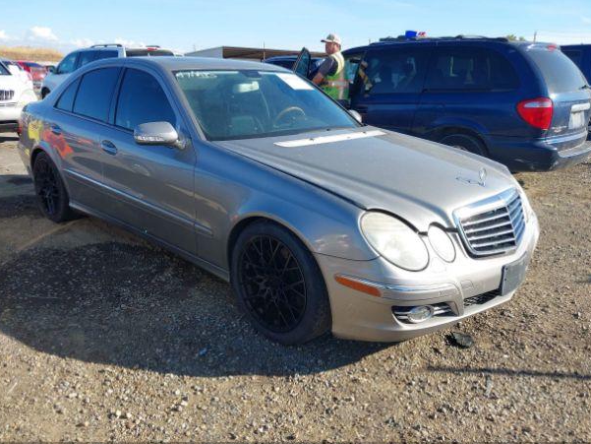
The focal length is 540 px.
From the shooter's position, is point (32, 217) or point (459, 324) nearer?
point (459, 324)

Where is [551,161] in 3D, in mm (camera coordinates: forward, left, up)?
(5748, -2711, 637)

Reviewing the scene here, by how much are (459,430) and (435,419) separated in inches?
4.7

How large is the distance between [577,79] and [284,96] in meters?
4.01

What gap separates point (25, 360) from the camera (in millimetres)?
2960

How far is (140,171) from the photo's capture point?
3794 mm

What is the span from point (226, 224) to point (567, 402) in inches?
80.0

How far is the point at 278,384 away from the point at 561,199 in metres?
4.91

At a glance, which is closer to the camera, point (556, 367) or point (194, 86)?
point (556, 367)

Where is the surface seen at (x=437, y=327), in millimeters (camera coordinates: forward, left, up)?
(2774, -725, -539)

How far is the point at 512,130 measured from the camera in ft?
19.1

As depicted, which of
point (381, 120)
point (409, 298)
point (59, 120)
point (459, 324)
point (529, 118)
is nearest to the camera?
point (409, 298)

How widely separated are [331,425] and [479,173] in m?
1.81

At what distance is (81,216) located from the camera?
515 centimetres

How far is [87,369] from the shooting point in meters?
2.89

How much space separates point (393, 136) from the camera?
414cm

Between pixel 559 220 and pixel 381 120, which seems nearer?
pixel 559 220

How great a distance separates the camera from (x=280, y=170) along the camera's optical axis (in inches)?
120

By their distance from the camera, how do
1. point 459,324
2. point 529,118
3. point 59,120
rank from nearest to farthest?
point 459,324 < point 59,120 < point 529,118

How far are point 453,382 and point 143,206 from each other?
2378 millimetres

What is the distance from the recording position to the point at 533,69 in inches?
226

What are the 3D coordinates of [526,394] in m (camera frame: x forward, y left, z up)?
(2.74, -1.17, -0.87)

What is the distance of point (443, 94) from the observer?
6312 millimetres
